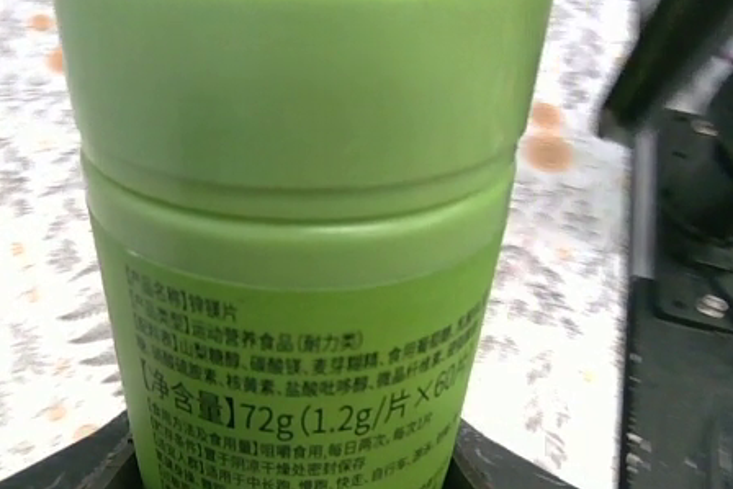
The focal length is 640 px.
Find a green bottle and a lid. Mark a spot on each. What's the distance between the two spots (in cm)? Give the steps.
Green bottle: at (303, 98), depth ≈ 5.0 cm
Lid: at (270, 58), depth ≈ 4.8 cm
Difference across the image ≈ 0.4 cm
Depth difference = 5.0 - 4.8 = 0.2 cm
Distance = sqrt(difference across the image^2 + depth difference^2) = sqrt(0.4^2 + 0.2^2) = 0.4 cm
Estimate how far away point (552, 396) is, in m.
0.418
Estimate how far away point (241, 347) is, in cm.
6.6
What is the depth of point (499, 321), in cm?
44.2
